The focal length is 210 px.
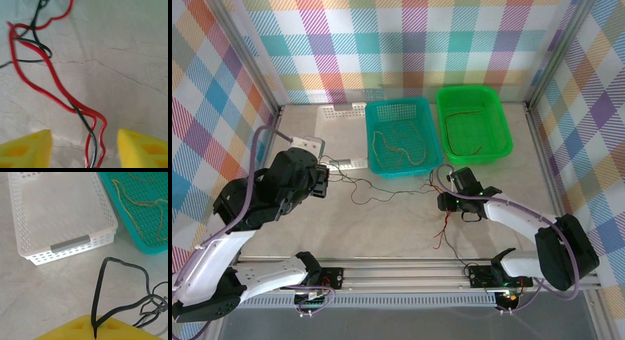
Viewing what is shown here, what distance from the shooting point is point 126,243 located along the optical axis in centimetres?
49.3

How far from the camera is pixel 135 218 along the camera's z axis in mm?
512

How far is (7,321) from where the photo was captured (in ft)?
1.49

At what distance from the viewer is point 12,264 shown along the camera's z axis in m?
0.51

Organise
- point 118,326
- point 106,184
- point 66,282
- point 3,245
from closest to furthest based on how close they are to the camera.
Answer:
point 118,326 < point 106,184 < point 66,282 < point 3,245

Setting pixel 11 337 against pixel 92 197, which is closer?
pixel 11 337

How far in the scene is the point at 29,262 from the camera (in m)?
0.51

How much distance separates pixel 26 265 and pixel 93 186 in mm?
274

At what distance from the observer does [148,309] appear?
16.84 inches

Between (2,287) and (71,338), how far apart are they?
455 millimetres

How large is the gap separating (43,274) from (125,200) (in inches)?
10.80

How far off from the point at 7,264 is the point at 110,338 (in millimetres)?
479

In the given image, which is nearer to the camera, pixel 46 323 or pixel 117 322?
pixel 117 322

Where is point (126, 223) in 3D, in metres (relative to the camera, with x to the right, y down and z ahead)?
(0.081, -0.061, 0.395)

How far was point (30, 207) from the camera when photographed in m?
0.56

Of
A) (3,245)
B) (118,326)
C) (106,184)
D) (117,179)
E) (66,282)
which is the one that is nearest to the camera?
(118,326)

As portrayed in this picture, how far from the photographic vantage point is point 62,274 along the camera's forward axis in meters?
0.48

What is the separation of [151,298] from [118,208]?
7.72 inches

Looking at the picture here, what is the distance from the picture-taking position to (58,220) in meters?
0.54

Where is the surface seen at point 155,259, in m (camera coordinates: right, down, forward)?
(0.162, 0.007, 0.469)

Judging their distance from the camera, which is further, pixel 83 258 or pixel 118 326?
pixel 83 258

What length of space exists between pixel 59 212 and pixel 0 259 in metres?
0.18

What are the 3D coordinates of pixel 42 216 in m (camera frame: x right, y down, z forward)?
(-0.108, -0.102, 0.549)
